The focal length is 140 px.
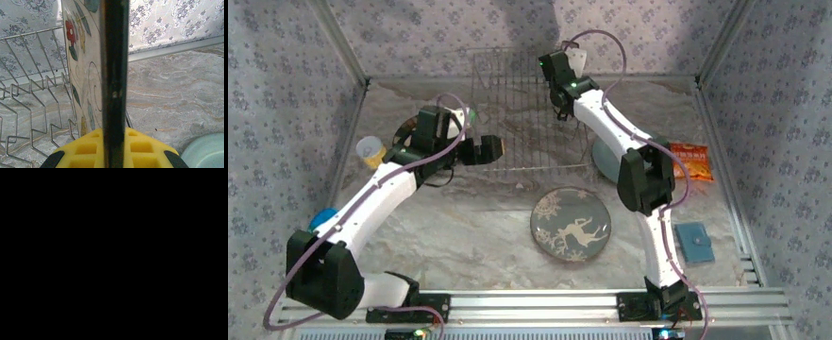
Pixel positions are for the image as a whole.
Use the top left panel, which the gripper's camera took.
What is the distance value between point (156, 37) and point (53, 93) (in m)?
0.289

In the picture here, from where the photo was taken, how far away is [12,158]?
240 millimetres

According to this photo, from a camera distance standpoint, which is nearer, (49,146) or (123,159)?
(123,159)

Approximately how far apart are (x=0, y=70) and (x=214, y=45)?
1.809ft

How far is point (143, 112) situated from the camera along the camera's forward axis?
0.286 metres

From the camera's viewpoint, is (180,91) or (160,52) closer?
(180,91)

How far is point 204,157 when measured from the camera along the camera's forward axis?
23.7 centimetres

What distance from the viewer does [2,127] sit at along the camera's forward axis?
26.5 centimetres

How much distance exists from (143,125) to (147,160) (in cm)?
22.5

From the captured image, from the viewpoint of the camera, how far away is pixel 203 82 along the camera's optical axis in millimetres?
326

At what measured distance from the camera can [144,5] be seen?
0.264 metres

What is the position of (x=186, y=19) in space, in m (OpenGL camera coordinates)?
(0.178, 0.156, -0.328)

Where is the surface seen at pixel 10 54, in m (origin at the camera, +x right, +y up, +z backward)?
(-0.207, 0.060, -0.274)

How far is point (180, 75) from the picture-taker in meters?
0.332

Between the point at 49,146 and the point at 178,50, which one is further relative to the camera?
the point at 178,50

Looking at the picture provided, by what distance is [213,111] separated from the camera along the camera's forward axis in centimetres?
29.0

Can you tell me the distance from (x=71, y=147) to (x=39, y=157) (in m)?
0.228
